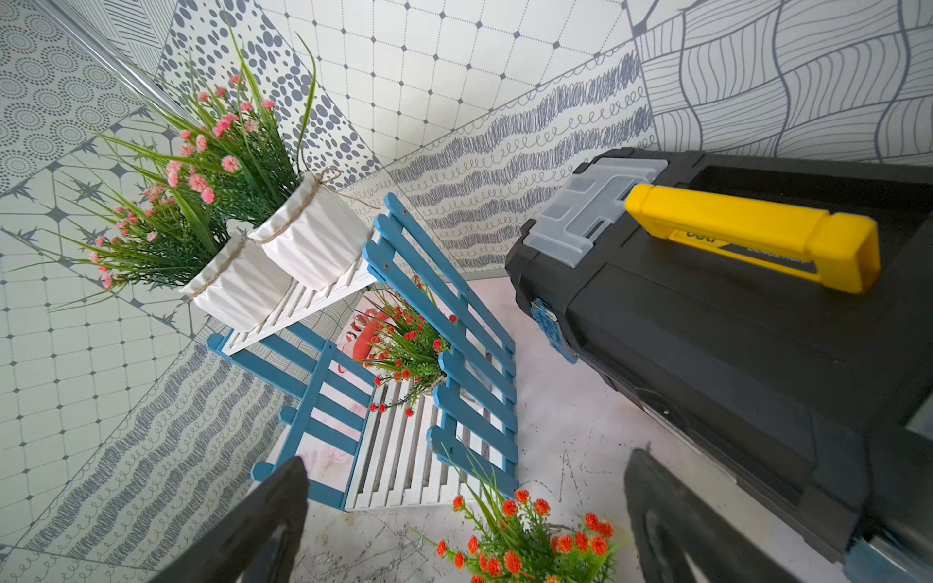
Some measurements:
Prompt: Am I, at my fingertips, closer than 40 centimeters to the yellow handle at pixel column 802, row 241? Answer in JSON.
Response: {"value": true}

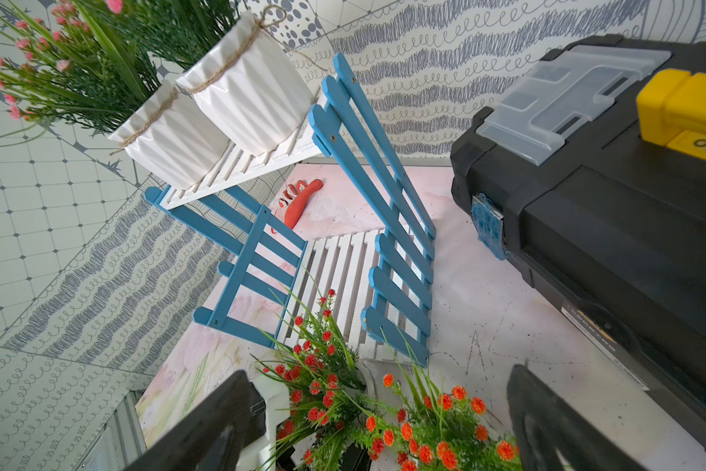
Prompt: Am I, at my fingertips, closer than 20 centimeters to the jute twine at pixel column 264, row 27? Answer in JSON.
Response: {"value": false}

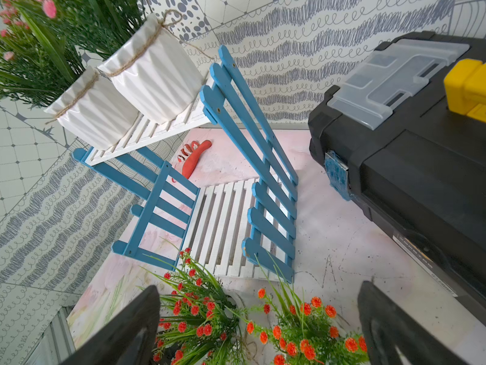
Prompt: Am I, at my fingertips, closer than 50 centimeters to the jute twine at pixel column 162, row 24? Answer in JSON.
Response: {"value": true}

